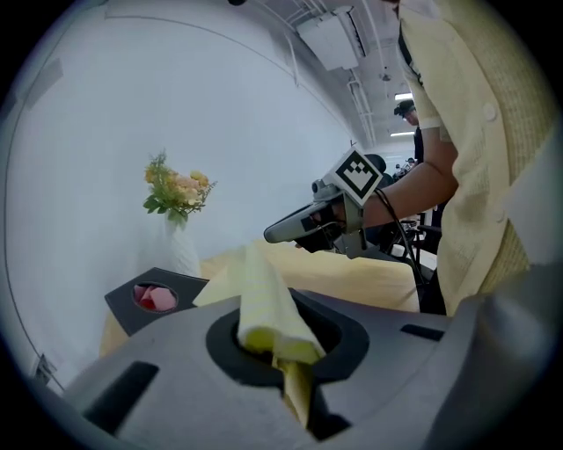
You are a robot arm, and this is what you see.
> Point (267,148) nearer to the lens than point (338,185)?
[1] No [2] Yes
1
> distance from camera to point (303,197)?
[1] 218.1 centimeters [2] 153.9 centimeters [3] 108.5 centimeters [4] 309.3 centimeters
3
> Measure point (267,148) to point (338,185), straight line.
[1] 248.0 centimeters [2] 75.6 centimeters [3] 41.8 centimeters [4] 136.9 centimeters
2
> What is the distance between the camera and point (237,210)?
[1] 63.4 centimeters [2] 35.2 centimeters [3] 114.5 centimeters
1
